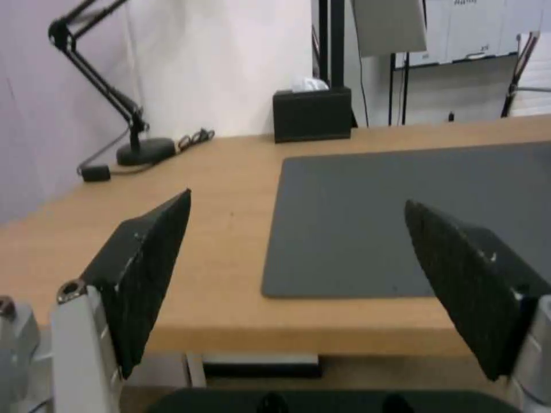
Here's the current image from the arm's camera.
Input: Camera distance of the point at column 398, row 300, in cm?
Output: 26 cm
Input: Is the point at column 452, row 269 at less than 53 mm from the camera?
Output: no
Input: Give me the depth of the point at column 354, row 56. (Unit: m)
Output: 2.72 m
